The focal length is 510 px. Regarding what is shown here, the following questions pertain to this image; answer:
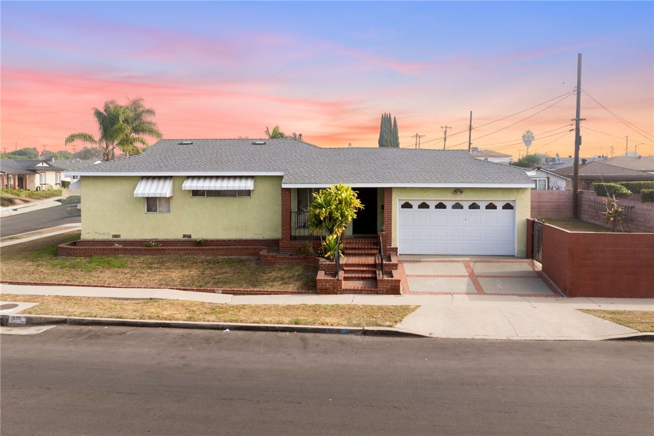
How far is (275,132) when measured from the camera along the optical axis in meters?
42.4

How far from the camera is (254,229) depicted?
20125mm

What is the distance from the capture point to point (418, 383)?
329 inches

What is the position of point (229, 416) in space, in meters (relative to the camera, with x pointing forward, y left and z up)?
(7.12, 1.36, -2.78)

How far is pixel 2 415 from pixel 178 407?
2.46m

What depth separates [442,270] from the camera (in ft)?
56.1

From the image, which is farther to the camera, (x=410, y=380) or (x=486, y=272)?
(x=486, y=272)

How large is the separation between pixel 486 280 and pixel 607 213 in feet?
34.5

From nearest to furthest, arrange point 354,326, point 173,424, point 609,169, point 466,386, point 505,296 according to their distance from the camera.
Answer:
point 173,424, point 466,386, point 354,326, point 505,296, point 609,169

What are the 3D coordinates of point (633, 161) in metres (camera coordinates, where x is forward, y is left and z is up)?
(57.28, -34.62, 6.39)

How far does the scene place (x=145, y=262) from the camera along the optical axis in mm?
18484

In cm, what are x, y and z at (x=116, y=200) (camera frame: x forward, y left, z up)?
(2041, 846, 70)

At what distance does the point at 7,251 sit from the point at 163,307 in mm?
12124

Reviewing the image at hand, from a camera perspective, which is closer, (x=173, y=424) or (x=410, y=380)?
(x=173, y=424)

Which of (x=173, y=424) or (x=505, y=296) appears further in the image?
(x=505, y=296)

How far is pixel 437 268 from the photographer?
17.4 metres

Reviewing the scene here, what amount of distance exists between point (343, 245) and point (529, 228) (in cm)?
692

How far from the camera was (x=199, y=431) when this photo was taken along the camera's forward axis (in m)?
6.68

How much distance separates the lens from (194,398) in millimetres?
7730

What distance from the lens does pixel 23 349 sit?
33.7 feet

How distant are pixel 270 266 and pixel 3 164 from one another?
58594 millimetres

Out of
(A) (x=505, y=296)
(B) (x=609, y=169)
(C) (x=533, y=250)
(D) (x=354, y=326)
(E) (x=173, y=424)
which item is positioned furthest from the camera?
(B) (x=609, y=169)

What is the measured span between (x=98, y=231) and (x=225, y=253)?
552 cm
